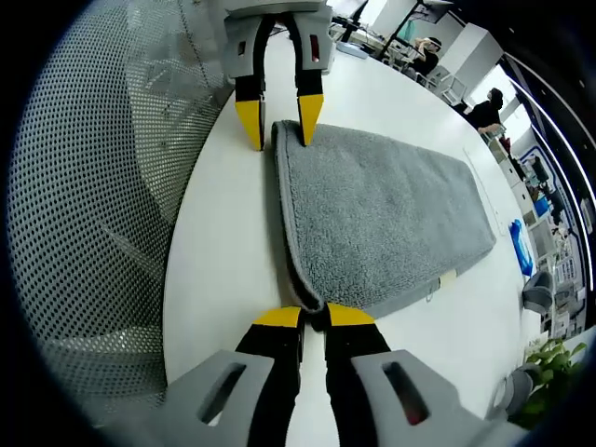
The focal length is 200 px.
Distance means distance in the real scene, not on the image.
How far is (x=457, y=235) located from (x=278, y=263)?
208 mm

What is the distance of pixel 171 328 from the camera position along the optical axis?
8.8cm

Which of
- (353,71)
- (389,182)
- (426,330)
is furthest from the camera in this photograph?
(353,71)

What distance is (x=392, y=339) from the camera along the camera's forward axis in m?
0.12

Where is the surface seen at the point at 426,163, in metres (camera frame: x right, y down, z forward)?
(0.158, -0.073, 0.224)

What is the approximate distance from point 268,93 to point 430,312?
31.3 centimetres

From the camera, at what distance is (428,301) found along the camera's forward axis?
0.490 feet

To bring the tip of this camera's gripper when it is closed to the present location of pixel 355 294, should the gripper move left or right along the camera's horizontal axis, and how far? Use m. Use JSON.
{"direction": "right", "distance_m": 0.020}

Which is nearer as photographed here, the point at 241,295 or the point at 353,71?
the point at 241,295

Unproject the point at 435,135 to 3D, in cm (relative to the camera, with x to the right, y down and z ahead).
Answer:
(28.4, -18.4, 34.6)

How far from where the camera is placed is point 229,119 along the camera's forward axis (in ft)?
0.58

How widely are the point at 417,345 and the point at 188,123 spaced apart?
0.29 metres

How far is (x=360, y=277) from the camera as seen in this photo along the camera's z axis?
0.13 m

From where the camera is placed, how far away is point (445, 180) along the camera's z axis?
8.87 inches

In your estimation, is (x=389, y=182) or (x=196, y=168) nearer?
(x=196, y=168)

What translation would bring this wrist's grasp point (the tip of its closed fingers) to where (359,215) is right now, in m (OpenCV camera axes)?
(0.030, -0.057, 0.027)

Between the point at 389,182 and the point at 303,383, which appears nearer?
the point at 303,383

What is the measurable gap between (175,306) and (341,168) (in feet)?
0.57

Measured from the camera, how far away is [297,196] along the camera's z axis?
148 millimetres

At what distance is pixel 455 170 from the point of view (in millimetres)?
251

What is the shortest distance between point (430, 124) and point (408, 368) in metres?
0.51

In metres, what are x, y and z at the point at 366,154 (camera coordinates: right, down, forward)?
(0.061, -0.067, 0.192)

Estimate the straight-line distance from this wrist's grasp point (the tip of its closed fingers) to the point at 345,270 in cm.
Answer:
2.4

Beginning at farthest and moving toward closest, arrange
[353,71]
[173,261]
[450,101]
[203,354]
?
[450,101] → [353,71] → [173,261] → [203,354]

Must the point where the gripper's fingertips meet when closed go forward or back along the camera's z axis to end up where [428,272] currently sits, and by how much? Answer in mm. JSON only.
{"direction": "forward", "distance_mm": 21}

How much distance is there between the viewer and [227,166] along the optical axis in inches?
5.98

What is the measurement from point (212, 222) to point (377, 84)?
1.551 ft
